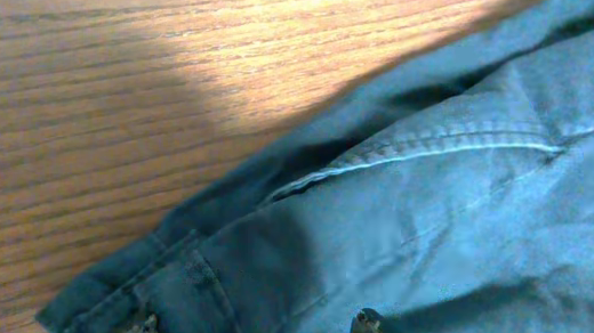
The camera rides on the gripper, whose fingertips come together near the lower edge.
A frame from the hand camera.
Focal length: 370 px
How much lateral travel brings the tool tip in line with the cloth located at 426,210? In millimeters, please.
64 mm right
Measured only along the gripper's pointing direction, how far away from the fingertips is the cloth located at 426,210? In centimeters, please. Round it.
About 5 cm
